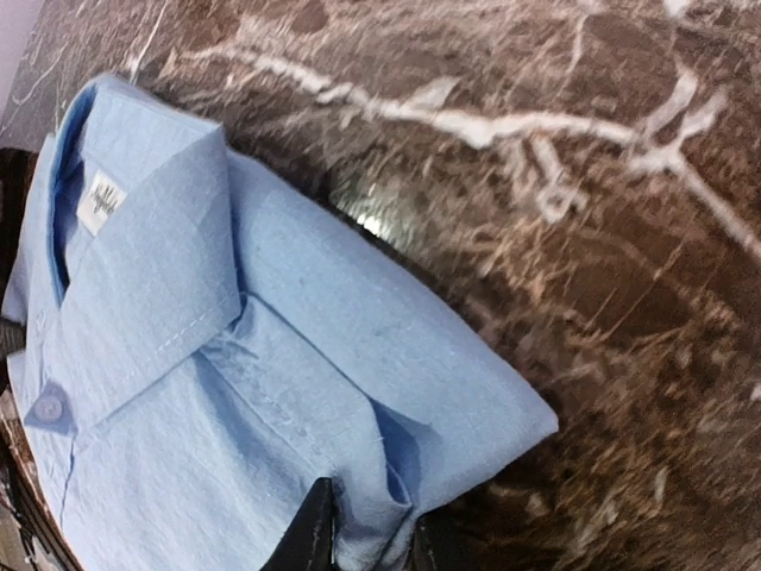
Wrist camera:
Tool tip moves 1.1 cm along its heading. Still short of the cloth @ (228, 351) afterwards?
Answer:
yes
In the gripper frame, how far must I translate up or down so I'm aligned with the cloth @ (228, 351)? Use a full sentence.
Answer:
In the gripper frame, the vertical correction needed to align with the cloth @ (228, 351) is 2.5 cm up.
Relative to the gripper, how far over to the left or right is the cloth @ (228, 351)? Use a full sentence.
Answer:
Measured left/right from the fingertips, the cloth @ (228, 351) sits 4.0 cm left.
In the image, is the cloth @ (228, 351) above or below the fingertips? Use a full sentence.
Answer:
In the image, the cloth @ (228, 351) is above the fingertips.
